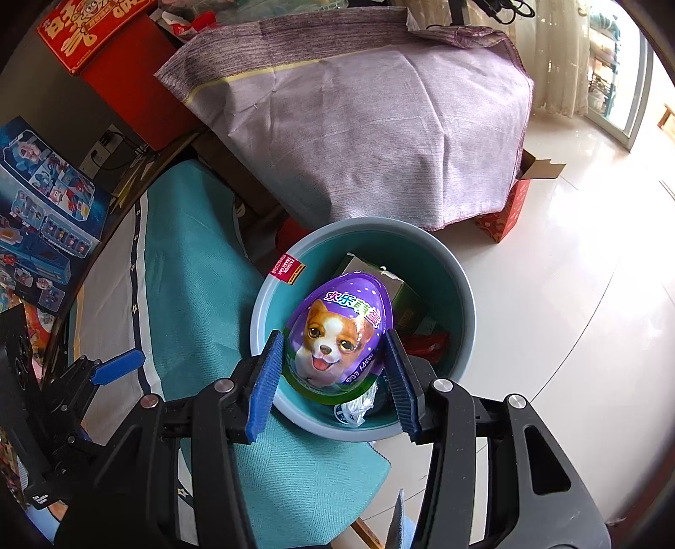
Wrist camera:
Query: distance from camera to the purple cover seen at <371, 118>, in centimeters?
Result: 29.0
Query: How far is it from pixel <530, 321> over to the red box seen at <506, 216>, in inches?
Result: 10.9
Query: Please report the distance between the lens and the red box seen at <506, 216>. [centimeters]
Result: 52.6
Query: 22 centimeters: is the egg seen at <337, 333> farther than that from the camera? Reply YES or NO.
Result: NO
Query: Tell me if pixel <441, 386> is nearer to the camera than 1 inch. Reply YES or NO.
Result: NO
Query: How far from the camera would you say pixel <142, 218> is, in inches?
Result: 16.9
